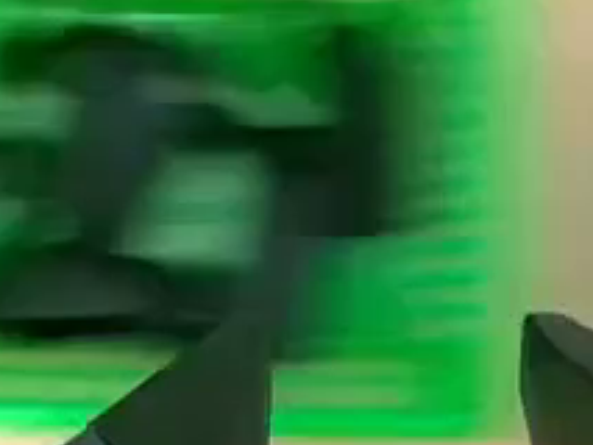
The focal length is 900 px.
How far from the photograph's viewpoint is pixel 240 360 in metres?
0.09

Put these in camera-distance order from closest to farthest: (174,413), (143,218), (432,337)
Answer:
(174,413), (432,337), (143,218)

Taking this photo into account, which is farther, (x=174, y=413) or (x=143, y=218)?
(x=143, y=218)

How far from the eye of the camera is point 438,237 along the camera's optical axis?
0.19 meters

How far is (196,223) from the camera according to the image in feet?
0.68

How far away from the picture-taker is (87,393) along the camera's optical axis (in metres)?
0.19

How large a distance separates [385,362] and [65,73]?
0.10 m

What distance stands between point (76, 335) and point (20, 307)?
0.01m

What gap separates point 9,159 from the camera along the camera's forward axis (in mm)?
203

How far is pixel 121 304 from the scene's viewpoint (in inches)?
7.95

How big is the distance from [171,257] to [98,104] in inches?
1.49

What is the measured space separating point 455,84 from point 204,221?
66 millimetres

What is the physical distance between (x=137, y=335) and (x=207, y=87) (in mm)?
58

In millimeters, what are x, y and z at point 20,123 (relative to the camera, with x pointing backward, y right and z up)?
(-202, -61, 22)

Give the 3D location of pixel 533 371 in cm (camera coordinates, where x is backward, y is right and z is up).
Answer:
(-10.9, 2.9, -1.8)

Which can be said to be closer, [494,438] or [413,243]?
[413,243]

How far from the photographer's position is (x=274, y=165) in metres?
0.21

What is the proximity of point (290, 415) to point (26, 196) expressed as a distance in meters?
0.08

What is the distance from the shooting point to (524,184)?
0.23 metres

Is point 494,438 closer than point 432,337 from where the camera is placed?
No

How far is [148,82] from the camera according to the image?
20.2 cm

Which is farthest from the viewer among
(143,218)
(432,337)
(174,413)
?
(143,218)

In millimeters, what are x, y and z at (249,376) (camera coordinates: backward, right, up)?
(-88, -5, -15)
